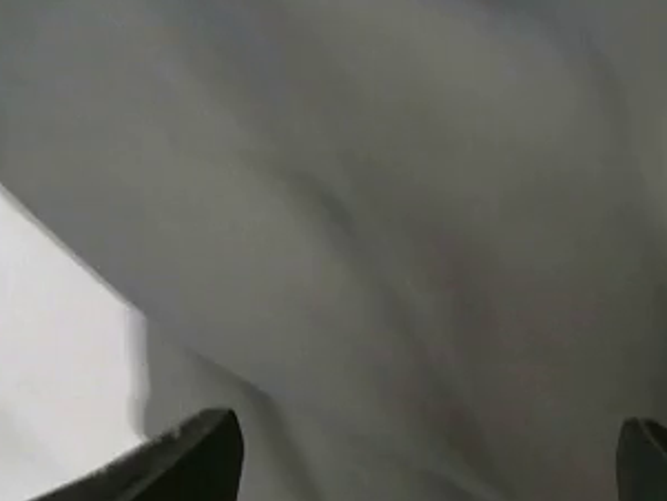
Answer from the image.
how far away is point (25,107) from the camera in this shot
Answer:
305 millimeters
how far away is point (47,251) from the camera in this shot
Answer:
343 millimeters
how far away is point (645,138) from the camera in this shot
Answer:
223 millimeters
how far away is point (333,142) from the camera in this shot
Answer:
259 millimeters
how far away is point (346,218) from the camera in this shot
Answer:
264 millimeters
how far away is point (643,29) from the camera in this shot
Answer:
217 millimeters
